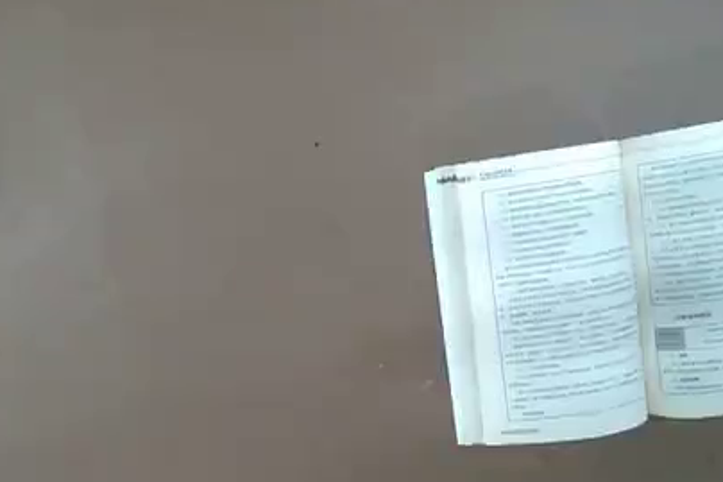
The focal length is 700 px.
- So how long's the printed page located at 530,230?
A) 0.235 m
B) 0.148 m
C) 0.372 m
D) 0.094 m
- A) 0.235 m
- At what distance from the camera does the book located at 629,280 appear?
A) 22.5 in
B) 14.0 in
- A) 22.5 in
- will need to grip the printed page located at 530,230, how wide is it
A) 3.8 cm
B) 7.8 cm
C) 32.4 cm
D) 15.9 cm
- D) 15.9 cm
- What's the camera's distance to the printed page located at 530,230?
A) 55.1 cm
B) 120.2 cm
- A) 55.1 cm
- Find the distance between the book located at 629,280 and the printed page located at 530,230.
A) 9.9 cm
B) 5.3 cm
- A) 9.9 cm
